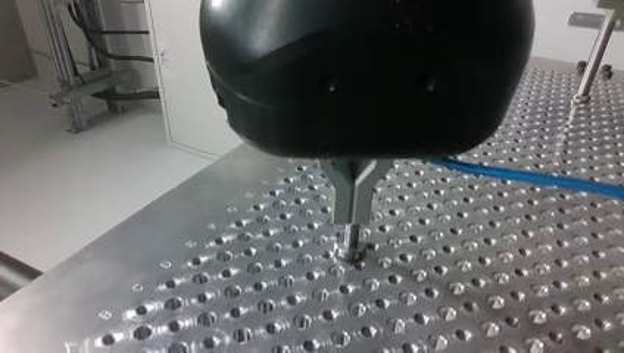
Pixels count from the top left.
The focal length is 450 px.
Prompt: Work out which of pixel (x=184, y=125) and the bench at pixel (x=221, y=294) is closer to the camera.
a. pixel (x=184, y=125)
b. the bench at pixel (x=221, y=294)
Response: b. the bench at pixel (x=221, y=294)

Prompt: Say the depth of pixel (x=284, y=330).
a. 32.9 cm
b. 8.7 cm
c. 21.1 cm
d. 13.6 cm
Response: c. 21.1 cm

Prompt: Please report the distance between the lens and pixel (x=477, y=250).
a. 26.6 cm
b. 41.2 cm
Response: a. 26.6 cm

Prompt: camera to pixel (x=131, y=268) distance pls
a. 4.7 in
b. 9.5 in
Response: b. 9.5 in

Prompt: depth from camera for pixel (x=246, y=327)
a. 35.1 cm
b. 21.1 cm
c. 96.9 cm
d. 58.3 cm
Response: b. 21.1 cm

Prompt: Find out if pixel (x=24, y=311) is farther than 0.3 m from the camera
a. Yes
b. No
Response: b. No

